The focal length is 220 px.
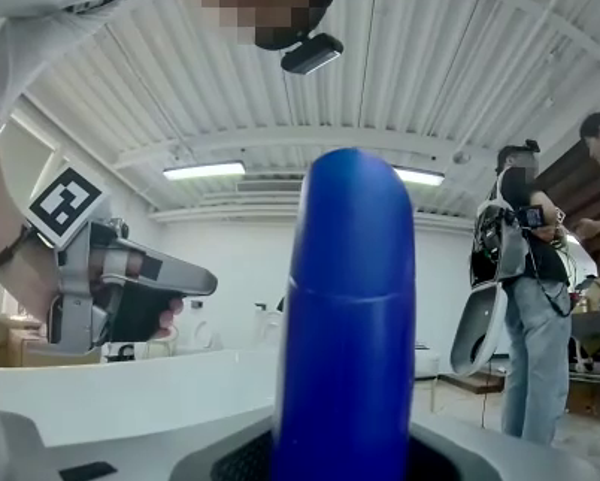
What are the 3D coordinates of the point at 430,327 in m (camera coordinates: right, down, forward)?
(2.044, 1.321, 2.973)

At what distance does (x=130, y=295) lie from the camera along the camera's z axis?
19.0 cm

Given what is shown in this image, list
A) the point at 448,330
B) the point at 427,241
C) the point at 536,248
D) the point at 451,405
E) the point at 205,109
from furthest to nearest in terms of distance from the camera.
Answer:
the point at 427,241 → the point at 448,330 → the point at 205,109 → the point at 451,405 → the point at 536,248

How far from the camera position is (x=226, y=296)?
356.7 cm

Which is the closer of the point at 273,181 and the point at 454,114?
the point at 454,114

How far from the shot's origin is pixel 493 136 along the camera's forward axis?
1984mm

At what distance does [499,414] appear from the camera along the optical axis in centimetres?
111.8

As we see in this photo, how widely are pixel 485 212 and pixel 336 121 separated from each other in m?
1.954

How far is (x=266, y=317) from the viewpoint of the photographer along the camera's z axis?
10.589 feet

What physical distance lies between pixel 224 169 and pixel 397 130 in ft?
6.780

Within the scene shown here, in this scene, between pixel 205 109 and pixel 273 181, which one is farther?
pixel 273 181

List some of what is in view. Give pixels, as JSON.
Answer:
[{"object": "blue bottle", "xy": [341, 359]}]

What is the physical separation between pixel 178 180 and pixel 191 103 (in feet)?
5.104

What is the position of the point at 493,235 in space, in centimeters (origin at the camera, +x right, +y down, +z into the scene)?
(88.8, -6.8, 83.7)

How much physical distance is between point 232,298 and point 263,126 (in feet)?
8.187

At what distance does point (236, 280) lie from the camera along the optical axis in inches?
143.52

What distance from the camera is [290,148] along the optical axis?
2892 millimetres

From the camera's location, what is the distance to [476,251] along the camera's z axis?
3.102 feet
